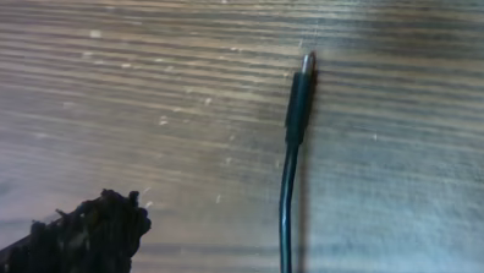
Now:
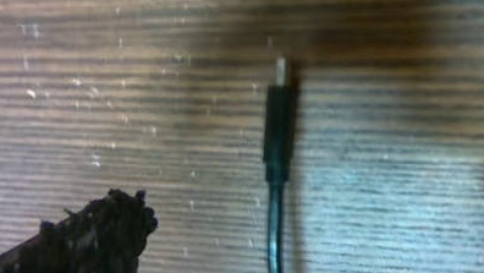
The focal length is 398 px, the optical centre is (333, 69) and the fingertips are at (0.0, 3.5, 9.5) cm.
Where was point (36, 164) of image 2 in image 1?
[118, 119]
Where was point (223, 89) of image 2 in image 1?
[262, 75]
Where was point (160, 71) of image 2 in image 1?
[219, 58]
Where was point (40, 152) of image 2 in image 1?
[123, 110]
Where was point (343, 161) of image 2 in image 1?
[344, 137]
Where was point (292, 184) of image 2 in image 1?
[305, 150]
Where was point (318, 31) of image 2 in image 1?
[336, 38]
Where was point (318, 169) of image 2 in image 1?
[325, 142]
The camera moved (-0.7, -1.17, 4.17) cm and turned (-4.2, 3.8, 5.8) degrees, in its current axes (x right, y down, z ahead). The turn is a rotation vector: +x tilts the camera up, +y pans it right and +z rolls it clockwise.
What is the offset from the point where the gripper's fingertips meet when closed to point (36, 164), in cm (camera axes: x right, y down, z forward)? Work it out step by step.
Same point in image 1: (118, 119)
Lens distortion: small
With the camera's turn undone = (118, 119) rotated by (4.2, -3.8, -5.8) degrees = (90, 114)
Disparity in x = 90 - 36 = 54 px
Pixels from centre = 90 - 333 = -243 px
Depth = (focal length * move right - pixels from centre * move ahead) / disparity = (398 * (-0.7) - (-243) * 4.17) / 54 = (-278.6 - (-1013.31)) / 54 = 734.71 / 54 = 13.6 cm
Right of the camera = (x - centre x) * depth / focal length = (36 - 333) * 13.6 / 398 = -10.1 cm
Down from the camera = (y - centre y) * depth / focal length = (164 - 69) * 13.6 / 398 = 3.2 cm
Offset = (right, down, depth) - fingertips = (-10.1, 3.2, 13.6) - (0.0, 3.5, 9.5) = (-10.1, -0.3, 4.1) cm
Would the fingertips close on that exact spot? no
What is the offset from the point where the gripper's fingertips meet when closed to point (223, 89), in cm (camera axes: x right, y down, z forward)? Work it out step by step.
Same point in image 1: (262, 75)
Lens distortion: small
With the camera's turn undone = (262, 75) rotated by (4.2, -3.8, -5.8) degrees = (234, 54)
Disparity in y = 54 - 89 = -35 px
Pixels from centre = 54 - 69 = -15 px
Depth = (focal length * move down - pixels from centre * move ahead) / disparity = (398 * (-1.17) - (-15) * 4.17) / (-35) = (-465.66 - (-62.55)) / (-35) = -403.11 / (-35) = 11.5 cm
Right of the camera = (x - centre x) * depth / focal length = (223 - 333) * 11.5 / 398 = -3.2 cm
Down from the camera = (y - centre y) * depth / focal length = (89 - 69) * 11.5 / 398 = 0.6 cm
Offset = (right, down, depth) - fingertips = (-3.2, 0.6, 11.5) - (0.0, 3.5, 9.5) = (-3.2, -2.9, 2.0) cm
Would the fingertips close on that exact spot? no
